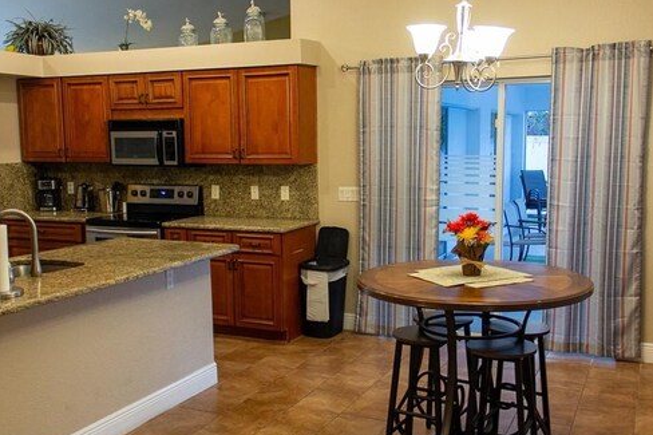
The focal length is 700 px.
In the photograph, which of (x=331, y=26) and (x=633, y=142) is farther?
(x=331, y=26)

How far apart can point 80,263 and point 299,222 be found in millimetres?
2082

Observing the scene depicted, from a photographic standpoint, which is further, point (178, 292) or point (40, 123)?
point (40, 123)

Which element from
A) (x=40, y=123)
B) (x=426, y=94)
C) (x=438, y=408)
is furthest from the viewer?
(x=40, y=123)

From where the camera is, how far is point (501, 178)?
512 cm

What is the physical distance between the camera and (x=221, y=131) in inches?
218

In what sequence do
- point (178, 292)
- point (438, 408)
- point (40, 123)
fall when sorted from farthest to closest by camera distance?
point (40, 123) → point (178, 292) → point (438, 408)

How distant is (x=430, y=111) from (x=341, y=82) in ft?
2.50

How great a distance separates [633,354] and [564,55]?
204 cm

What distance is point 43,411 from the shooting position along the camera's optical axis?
3.13 m

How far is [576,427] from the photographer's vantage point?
3.66 m

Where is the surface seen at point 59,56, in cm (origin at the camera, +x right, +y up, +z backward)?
(-232, 139, -602)

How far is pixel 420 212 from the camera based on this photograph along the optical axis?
5191 millimetres

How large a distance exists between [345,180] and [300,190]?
15.6 inches

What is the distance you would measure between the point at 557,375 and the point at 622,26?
2.29m

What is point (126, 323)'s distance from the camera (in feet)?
11.9

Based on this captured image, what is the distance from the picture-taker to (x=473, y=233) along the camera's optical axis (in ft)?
10.5

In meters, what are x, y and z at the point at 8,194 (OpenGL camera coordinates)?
(-2.90, 0.21, -6.33)

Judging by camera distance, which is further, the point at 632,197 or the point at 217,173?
the point at 217,173

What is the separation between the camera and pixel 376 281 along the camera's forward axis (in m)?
3.21

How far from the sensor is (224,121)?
18.1 ft

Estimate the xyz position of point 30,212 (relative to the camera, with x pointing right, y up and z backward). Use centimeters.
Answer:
(-273, 5, -640)

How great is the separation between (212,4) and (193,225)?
346 centimetres
